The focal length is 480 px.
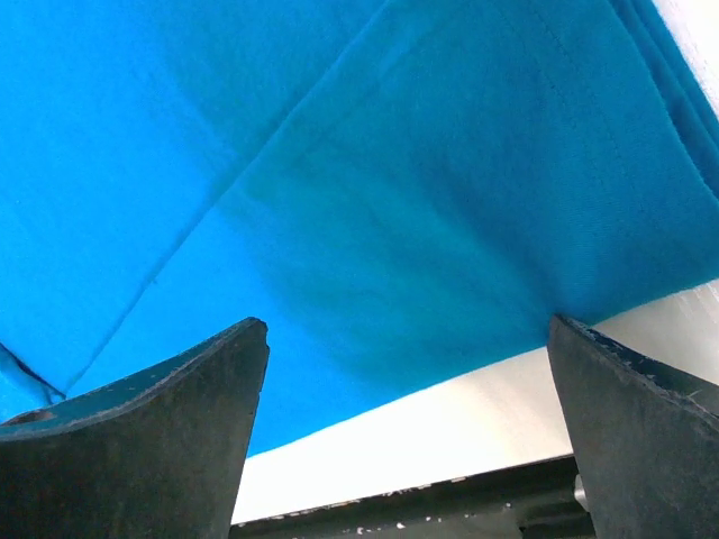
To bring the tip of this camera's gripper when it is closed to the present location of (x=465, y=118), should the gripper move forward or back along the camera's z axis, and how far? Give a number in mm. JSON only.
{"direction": "back", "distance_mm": 19}

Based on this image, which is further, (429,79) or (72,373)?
(72,373)

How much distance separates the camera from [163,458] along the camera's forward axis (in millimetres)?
90

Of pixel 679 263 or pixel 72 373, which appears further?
pixel 72 373

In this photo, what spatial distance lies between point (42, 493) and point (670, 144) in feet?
0.439

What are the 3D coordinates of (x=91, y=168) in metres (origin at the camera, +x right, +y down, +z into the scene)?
(-0.117, -0.044, 0.224)

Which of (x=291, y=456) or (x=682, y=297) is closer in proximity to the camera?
(x=682, y=297)

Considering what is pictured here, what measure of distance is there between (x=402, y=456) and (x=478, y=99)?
0.157 m

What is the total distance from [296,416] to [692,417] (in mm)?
194

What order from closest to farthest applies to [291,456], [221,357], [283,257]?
[221,357] < [283,257] < [291,456]

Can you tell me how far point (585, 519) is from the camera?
0.174 meters

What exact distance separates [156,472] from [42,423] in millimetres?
21

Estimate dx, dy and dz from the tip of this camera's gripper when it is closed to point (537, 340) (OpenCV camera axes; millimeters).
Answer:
(43, 5, 3)

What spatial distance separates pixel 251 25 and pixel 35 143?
143 millimetres

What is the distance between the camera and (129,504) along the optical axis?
0.080m

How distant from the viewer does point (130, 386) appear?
0.314ft

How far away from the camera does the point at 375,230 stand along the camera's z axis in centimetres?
16.3

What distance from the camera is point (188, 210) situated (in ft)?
0.675

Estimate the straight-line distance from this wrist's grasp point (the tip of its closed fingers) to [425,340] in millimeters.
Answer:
30

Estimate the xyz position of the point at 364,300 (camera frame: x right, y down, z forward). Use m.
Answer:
(0.002, 0.011, 0.181)

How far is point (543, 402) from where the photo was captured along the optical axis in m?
0.162

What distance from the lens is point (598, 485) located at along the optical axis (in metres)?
0.107

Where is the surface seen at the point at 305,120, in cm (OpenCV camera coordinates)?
(-1.7, -4.7, 15.7)

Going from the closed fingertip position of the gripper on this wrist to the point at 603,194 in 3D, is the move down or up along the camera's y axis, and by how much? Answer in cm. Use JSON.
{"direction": "up", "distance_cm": 3.7}

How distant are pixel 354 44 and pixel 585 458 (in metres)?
0.127

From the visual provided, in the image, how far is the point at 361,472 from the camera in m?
0.236

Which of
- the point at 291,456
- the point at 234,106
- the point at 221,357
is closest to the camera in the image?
the point at 221,357
